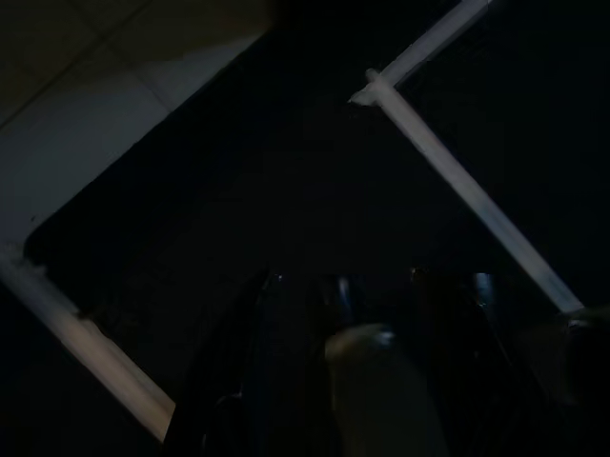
1. Give the depth of the surface at (477, 304) relative to the camera.
8.6 centimeters
2. Measure the straight-line distance from the surface at (261, 325) to the surface at (477, 304).
4.9 centimeters
3. Which would the camera see as farther away: the surface at (396, 78) or the surface at (261, 325)?
The surface at (396, 78)
4. The surface at (110, 353) vs the surface at (266, 297), which is nearer the lens?
The surface at (266, 297)
5. The surface at (402, 49) is how far from the camera?
62.9 centimeters
6. Give the depth of the surface at (444, 19) relative to the camera.
62.7 centimeters
